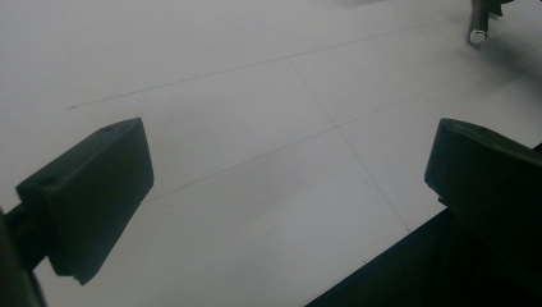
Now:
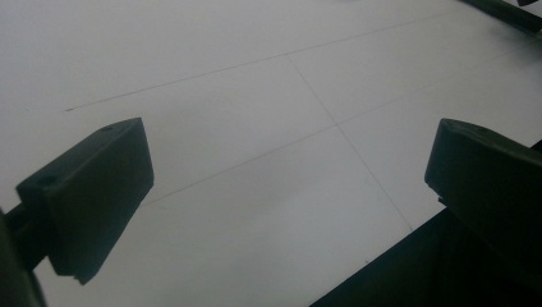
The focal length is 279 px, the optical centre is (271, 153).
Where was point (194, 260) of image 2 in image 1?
[194, 257]
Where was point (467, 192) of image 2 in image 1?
on the gripper
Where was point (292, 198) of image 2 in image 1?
[291, 198]
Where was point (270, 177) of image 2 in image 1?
[270, 177]
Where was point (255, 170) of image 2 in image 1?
[255, 170]
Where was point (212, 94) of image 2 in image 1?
[214, 94]
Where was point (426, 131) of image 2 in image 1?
[424, 134]
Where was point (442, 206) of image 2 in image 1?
[442, 207]
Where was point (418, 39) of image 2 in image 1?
[417, 44]
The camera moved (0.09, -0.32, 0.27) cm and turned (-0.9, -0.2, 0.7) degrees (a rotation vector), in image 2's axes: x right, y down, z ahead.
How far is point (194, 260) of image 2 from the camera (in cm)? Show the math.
In image 1: (194, 257)
Lens distortion: small
Without the rotation = (194, 257) rotated by (0.9, 0.2, -0.7) degrees = (197, 253)
Shift in y = 253 - 260 = -7 px, too small to triangulate
Depth: about 17.6 cm
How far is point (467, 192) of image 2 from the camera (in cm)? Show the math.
In image 1: it moves with the camera, so can't triangulate
Depth: about 7.3 cm
